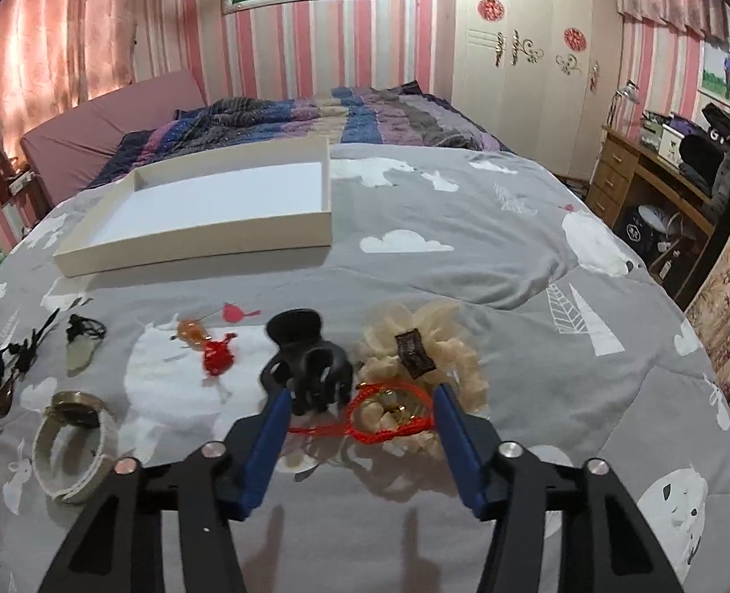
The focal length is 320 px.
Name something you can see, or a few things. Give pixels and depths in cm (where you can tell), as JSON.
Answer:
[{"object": "wooden desk", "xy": [656, 174]}, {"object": "red string bracelet", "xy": [389, 415]}, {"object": "white-strapped watch", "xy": [72, 436]}, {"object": "folded striped quilt", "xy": [307, 113], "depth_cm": 151.4}, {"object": "empty white box", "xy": [195, 246], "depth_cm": 25.2}, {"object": "red knot charm", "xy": [216, 352], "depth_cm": 18.0}]

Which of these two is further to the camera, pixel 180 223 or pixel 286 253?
pixel 180 223

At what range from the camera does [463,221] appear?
30.8cm

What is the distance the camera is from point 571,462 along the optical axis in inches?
5.35

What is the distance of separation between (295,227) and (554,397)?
0.233 m

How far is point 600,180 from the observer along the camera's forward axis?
173.4 cm

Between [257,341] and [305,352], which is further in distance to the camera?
[257,341]

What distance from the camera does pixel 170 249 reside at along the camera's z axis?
249mm

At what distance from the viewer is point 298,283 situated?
238mm

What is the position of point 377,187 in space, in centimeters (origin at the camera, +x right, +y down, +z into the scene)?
(1.4, -12.9, 35.9)

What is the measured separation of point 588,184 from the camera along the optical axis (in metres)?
2.298

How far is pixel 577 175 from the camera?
228.8 centimetres

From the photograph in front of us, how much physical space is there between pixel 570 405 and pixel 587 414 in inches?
0.58

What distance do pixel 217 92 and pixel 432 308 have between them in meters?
3.235

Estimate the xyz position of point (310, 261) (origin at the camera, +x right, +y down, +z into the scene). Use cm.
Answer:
(-4.5, -2.9, 25.8)

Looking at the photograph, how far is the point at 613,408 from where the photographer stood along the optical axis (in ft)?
0.514

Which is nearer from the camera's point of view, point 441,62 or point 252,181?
point 252,181

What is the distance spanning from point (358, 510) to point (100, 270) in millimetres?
332
